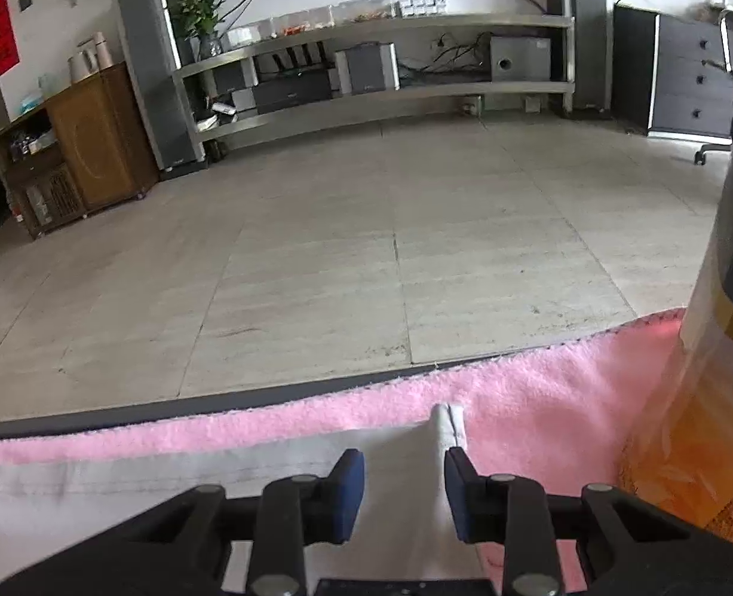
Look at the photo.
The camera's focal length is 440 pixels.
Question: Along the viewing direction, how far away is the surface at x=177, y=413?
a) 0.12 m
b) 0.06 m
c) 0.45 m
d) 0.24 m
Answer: d

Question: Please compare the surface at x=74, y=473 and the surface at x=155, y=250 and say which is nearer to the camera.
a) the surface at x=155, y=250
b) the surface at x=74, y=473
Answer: b

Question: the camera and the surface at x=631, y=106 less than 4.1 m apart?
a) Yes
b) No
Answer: a

